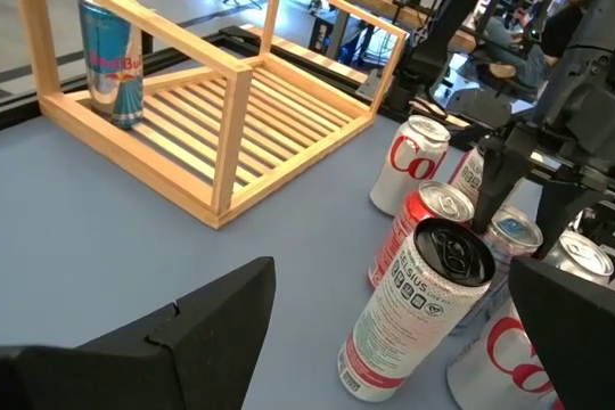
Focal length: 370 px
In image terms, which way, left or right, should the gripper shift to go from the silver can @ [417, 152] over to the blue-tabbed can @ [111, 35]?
left
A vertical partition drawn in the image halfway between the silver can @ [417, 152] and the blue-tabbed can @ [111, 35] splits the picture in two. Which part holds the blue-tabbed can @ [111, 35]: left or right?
left
